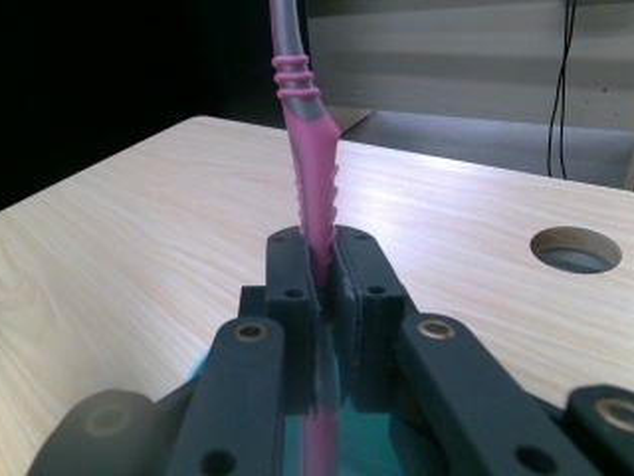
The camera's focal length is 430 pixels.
Query: Guess how far pixel (x=159, y=350) is from the lens. Round it.
Result: 0.28 m from the camera.
Query: Report the depth value at pixel (x=444, y=256). Round it.
Result: 0.31 m from the camera.
Query: Distance of pixel (x=518, y=24) from the lens? Round it.
Result: It's about 1.20 m away.
Query: Estimate the camera's range to pixel (x=105, y=173). Round it.
Result: Its depth is about 0.54 m.
Query: Can you tell me which is farther away, pixel (x=516, y=50) or pixel (x=252, y=237)?
Result: Pixel (x=516, y=50) is the farther one.
